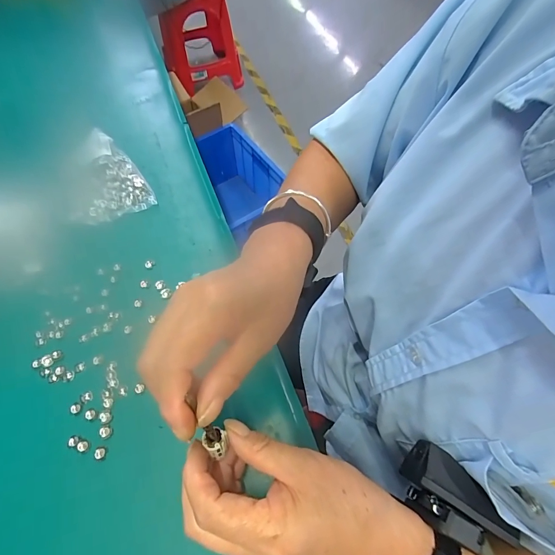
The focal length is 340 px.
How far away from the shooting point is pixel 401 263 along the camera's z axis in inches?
10.01

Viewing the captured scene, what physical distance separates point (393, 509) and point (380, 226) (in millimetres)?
192

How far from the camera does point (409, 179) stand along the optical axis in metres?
0.243

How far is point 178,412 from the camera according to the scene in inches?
6.75

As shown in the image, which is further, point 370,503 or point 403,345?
point 403,345

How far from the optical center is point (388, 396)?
272mm

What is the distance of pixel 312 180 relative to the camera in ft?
1.013

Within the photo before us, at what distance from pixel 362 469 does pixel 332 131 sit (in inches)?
14.86

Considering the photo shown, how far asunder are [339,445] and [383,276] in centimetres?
25.3

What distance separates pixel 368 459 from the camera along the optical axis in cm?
40.1

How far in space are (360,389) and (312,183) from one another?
23.5 centimetres

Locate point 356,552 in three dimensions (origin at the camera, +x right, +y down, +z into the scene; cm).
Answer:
(4.5, 15.5, 19.3)

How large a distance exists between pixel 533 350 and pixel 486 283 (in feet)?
0.134

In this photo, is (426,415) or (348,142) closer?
(426,415)

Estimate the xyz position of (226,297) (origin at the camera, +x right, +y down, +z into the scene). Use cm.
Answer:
(-2.8, 1.1, 18.5)

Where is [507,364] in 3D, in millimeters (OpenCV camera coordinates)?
(128, 48, 190)

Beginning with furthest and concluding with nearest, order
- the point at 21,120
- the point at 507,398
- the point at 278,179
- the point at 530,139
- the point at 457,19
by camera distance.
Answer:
the point at 278,179
the point at 21,120
the point at 457,19
the point at 507,398
the point at 530,139

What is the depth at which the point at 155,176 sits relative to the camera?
0.408m

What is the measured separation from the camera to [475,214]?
20.3 cm

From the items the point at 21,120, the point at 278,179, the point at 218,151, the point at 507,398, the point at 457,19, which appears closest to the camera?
the point at 507,398

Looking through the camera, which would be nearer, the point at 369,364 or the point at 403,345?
the point at 403,345

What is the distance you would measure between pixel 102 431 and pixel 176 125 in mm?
374

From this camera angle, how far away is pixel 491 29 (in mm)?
200
